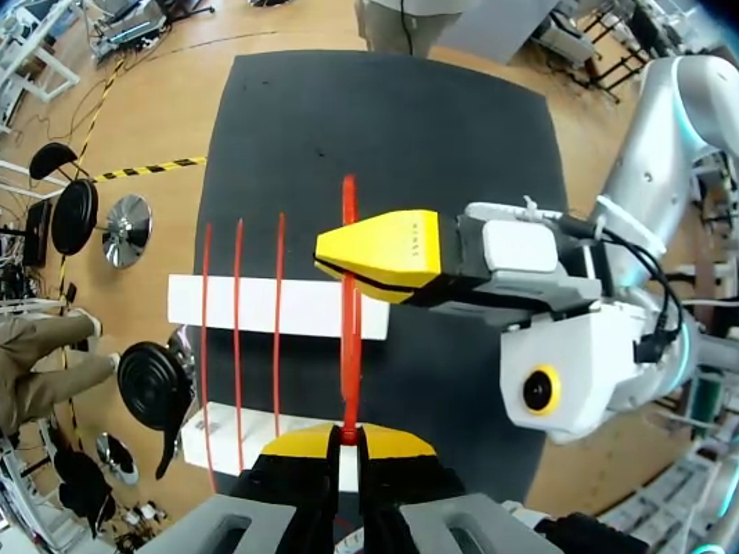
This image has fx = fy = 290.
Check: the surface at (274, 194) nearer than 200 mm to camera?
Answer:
No
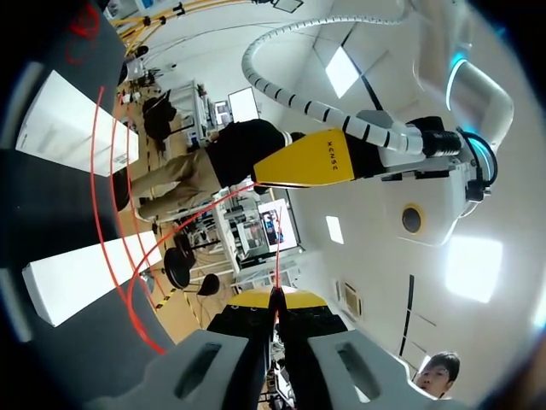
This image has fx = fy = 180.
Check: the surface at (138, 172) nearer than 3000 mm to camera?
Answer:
Yes
